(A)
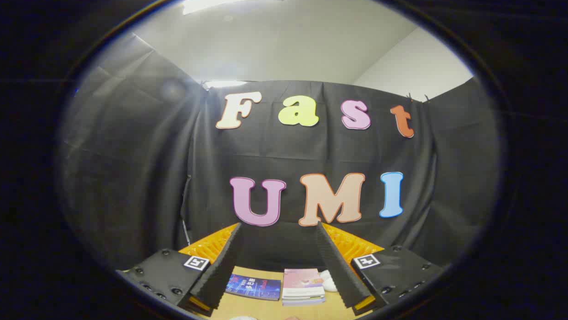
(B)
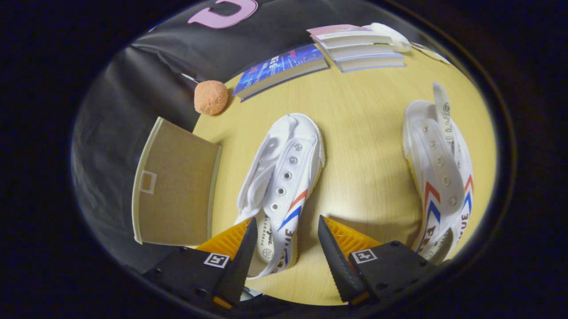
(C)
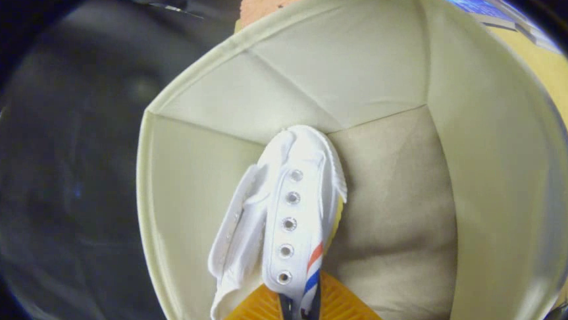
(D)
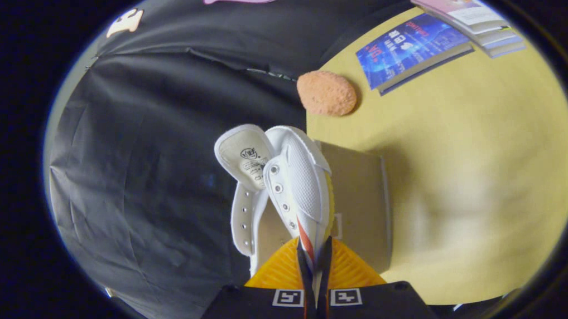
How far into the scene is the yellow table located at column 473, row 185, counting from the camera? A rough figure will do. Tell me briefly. Looks like 15 cm.
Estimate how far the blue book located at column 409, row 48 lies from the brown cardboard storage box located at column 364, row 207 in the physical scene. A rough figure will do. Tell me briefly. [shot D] Around 37 cm, point to point.
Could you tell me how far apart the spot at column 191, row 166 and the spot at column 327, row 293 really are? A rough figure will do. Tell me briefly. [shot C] 14 cm
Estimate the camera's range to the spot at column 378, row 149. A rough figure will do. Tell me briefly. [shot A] Roughly 80 cm from the viewpoint.
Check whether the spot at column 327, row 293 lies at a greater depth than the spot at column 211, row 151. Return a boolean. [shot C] False
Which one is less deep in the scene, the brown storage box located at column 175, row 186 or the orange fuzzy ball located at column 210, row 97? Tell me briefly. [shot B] The brown storage box is nearer.
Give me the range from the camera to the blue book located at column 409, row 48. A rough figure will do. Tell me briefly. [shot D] Approximately 24 cm.
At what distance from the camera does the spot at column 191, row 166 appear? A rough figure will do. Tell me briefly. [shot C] Roughly 17 cm from the viewpoint.
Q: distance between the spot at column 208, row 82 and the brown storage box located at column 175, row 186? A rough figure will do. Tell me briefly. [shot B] That's roughly 41 cm.
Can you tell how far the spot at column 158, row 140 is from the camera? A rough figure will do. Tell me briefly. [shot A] Maybe 66 cm.
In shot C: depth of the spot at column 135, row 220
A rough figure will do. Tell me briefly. Maybe 34 cm.
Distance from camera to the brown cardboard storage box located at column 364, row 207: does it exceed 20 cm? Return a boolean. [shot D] True
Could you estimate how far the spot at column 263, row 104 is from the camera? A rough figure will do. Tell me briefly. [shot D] 75 cm or so.
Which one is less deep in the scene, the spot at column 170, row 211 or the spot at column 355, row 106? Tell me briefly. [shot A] Looks like the spot at column 170, row 211.
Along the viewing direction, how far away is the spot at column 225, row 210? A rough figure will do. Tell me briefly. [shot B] I'd say 25 cm.
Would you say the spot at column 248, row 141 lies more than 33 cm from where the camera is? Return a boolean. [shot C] False
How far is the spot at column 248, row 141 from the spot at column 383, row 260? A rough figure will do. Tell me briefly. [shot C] I'd say 20 cm.
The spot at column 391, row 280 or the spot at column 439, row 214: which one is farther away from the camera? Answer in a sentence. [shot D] The spot at column 391, row 280 is the more distant one.
